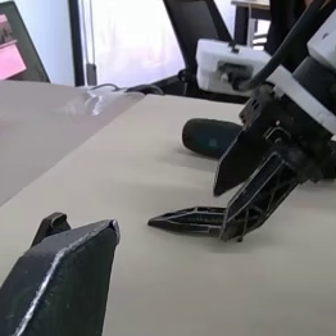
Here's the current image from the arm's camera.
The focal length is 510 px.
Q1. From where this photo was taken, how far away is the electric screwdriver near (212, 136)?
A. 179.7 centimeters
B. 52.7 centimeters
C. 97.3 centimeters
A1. B. 52.7 centimeters

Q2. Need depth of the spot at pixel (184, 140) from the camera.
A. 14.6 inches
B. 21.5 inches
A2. B. 21.5 inches

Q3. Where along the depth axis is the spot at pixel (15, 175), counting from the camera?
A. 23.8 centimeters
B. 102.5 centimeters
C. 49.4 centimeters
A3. C. 49.4 centimeters

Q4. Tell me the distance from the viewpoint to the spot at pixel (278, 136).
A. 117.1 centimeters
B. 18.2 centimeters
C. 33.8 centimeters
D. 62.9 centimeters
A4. C. 33.8 centimeters

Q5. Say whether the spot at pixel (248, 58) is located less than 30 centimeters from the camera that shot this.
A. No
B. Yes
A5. A. No

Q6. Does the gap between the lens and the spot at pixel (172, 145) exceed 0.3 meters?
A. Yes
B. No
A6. A. Yes

